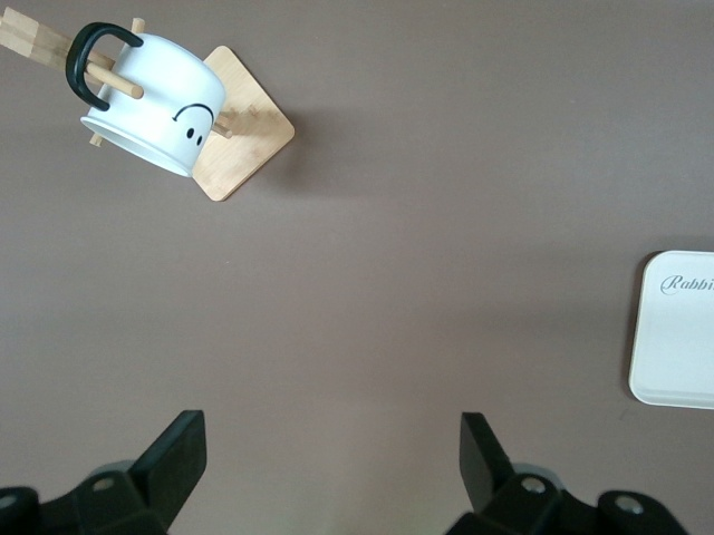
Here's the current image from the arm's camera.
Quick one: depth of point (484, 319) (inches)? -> About 24.7 in
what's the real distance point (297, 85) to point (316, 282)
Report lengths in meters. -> About 0.282 m
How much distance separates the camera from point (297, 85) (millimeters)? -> About 606 mm
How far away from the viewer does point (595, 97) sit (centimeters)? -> About 56.9 cm
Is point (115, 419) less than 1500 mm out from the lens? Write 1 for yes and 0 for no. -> 1
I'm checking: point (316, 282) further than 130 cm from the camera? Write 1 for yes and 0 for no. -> 0
